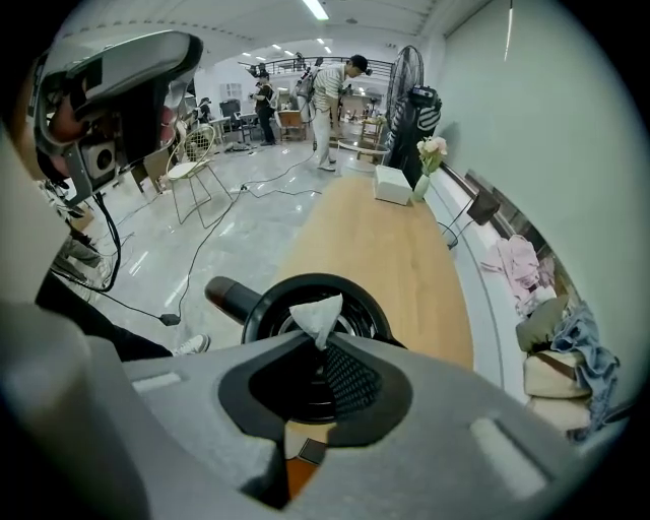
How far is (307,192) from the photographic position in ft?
5.13

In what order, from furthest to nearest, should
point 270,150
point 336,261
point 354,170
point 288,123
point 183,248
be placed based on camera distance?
1. point 288,123
2. point 270,150
3. point 354,170
4. point 183,248
5. point 336,261

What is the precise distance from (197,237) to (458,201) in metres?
2.09

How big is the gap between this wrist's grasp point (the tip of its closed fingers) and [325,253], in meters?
0.31

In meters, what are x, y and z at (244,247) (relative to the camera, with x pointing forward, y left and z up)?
(1.027, 0.563, 0.060)

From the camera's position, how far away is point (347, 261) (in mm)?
395

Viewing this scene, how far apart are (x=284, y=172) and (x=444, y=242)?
2.04m

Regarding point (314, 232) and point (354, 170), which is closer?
point (314, 232)

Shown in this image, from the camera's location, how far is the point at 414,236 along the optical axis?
0.48 m

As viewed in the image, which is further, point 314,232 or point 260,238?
point 260,238

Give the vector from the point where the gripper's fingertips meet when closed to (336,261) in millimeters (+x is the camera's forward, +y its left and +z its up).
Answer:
(286, -41, 38)

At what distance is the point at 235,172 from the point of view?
1.93 meters

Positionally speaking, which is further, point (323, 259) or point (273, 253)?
point (273, 253)

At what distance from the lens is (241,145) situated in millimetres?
2793

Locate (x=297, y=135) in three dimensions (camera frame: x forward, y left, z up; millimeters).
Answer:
(3420, 689, 3155)

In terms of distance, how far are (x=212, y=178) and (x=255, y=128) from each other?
299.4 cm

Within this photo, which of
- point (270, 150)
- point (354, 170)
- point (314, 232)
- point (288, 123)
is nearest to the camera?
point (314, 232)

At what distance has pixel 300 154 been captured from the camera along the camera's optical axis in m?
2.51

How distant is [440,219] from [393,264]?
1108 millimetres

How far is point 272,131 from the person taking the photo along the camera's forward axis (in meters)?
3.05

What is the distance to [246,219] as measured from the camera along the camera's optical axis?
3.981 ft

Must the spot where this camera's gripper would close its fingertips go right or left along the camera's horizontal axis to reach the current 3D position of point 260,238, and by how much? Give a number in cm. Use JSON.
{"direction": "left", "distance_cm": 45.9}

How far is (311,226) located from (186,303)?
928 millimetres

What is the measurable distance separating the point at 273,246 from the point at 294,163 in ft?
5.90

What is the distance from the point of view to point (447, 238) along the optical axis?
0.93 metres

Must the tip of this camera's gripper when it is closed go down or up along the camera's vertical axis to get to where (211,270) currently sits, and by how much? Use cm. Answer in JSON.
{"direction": "down", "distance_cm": 4.6}

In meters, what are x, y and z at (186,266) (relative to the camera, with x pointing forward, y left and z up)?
(0.893, 0.984, -0.078)
